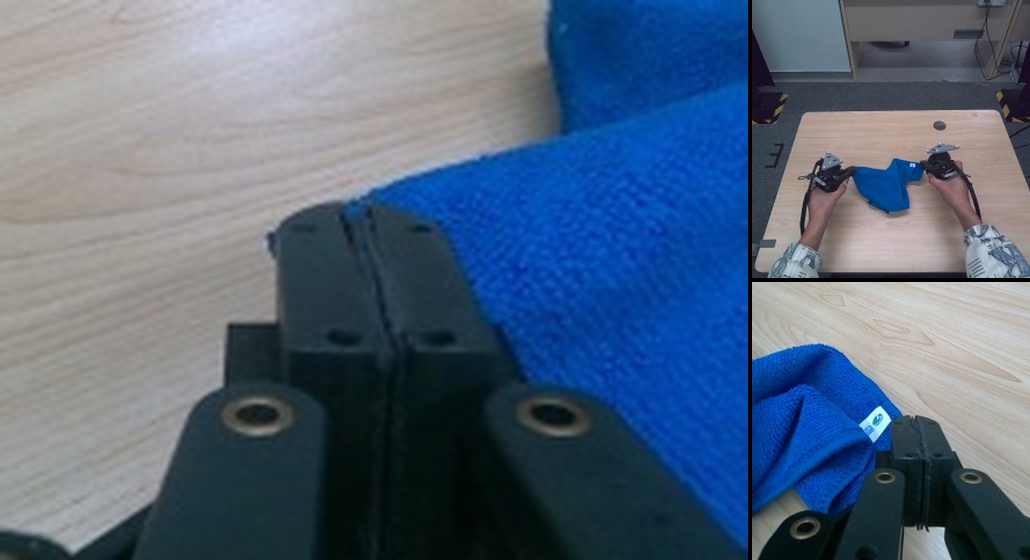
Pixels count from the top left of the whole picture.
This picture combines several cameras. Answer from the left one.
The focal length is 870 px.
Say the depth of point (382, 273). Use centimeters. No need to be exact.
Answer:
10 centimeters
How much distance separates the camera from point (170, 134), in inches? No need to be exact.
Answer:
8 inches
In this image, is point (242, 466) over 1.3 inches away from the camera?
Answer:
yes
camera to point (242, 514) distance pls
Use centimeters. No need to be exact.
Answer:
6 centimeters
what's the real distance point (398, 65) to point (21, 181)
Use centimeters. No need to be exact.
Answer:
11 centimeters
